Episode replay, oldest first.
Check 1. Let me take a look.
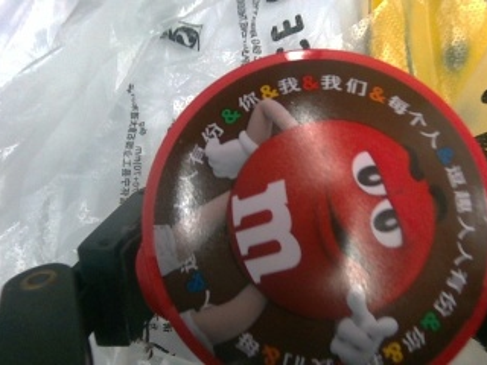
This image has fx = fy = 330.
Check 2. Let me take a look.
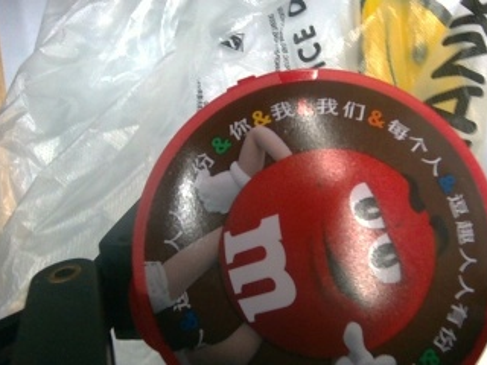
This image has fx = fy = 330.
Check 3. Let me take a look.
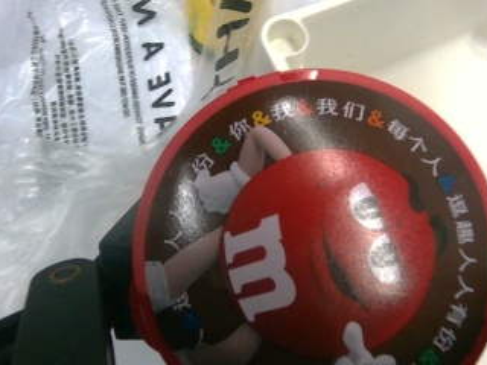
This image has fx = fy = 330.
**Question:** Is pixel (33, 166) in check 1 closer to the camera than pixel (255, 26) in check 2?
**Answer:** Yep

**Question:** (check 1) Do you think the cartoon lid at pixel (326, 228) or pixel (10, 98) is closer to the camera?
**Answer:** The cartoon lid at pixel (326, 228)

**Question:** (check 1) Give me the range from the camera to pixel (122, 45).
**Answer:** 118 mm

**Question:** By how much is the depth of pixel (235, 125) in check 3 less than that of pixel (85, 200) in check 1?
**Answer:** 74 mm

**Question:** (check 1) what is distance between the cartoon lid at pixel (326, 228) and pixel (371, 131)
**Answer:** 20 mm

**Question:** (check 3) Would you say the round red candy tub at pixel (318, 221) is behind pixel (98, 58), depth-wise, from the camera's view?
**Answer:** Nope

